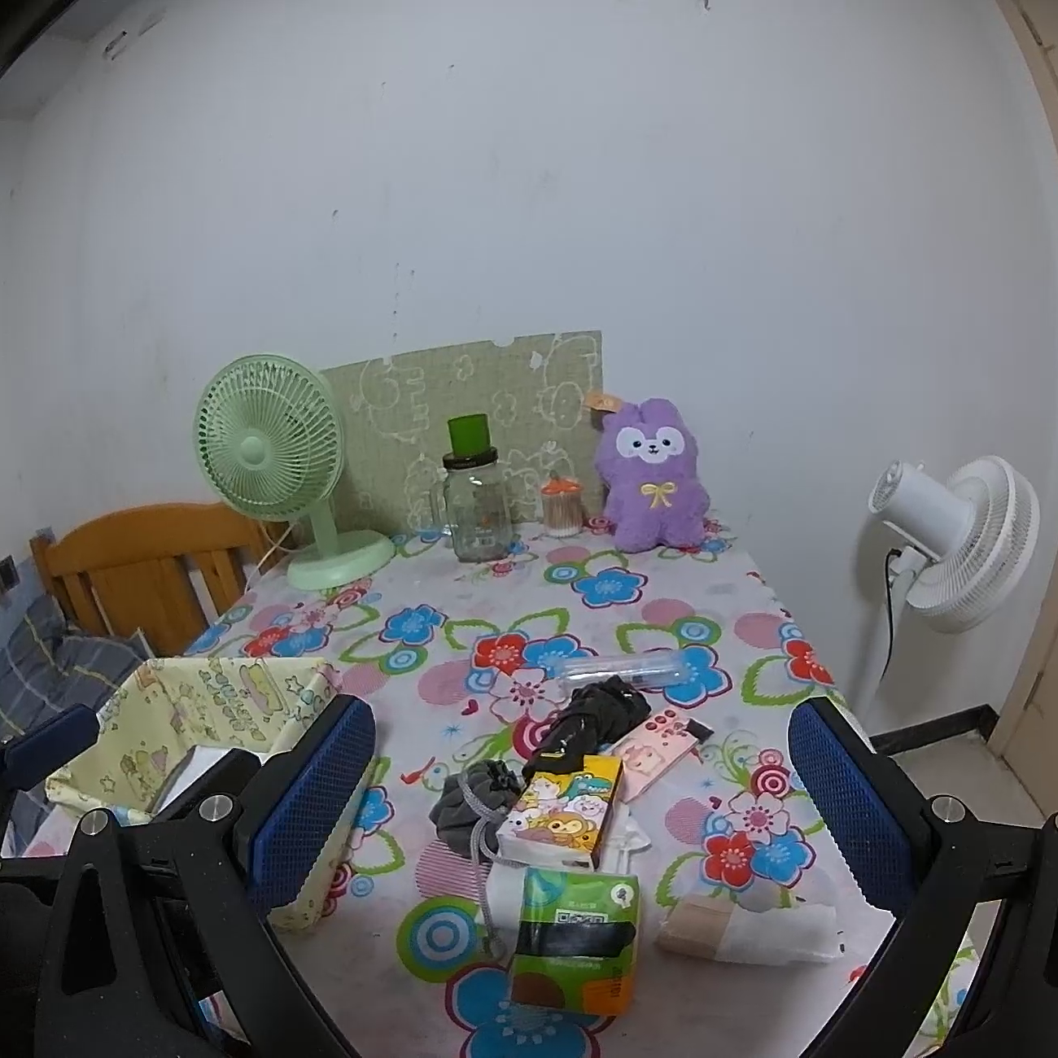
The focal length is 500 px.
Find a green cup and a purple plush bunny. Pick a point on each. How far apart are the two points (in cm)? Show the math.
Green cup: pixel (469, 435), depth ≈ 60.8 cm
Purple plush bunny: pixel (654, 477), depth ≈ 63.6 cm
Gap in the image plane ≈ 23.9 cm
Depth gap = 63.6 - 60.8 = 2.8 cm
Straight-line distance = √(gap in the image plane² + depth gap²) = √(23.9² + 2.8²) = 24.1 cm
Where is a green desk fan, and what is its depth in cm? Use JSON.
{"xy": [276, 456], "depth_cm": 50.8}
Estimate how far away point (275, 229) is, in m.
0.574
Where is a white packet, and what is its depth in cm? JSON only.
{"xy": [756, 929], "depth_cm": 18.8}
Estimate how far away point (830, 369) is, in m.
0.694
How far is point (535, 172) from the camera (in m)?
0.571
